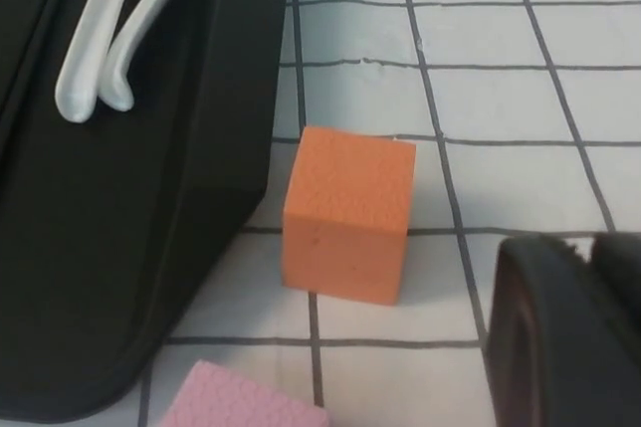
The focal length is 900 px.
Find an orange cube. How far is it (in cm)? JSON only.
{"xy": [348, 211], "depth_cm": 21.9}
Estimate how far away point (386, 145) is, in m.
0.23
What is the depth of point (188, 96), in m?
0.28
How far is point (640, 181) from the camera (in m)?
0.26
